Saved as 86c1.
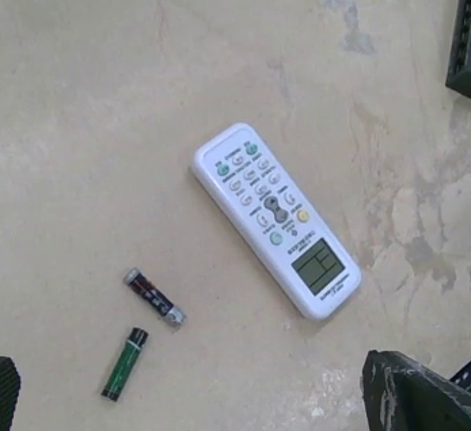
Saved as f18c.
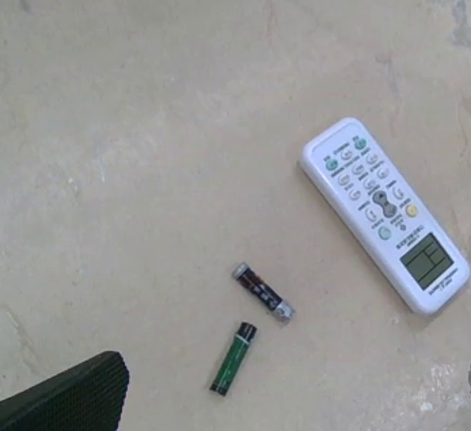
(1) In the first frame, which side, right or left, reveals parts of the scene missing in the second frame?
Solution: right
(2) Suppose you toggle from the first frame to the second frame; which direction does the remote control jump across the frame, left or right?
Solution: right
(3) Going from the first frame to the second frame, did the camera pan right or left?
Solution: left
